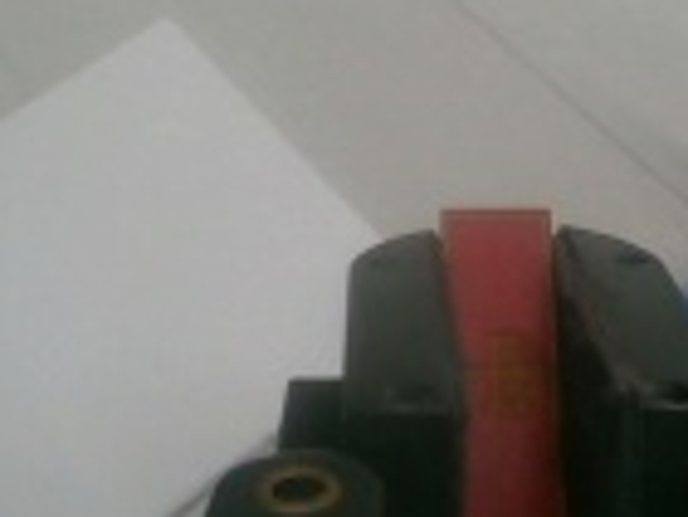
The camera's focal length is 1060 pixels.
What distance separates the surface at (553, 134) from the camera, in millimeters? ~224 millimeters
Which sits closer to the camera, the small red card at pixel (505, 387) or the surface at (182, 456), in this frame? the small red card at pixel (505, 387)
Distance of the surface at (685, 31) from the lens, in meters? ~0.233 meters
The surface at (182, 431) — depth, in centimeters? ~20.1 centimeters
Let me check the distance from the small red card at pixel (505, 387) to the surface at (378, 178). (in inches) ~5.2 inches
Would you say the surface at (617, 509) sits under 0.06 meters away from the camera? no
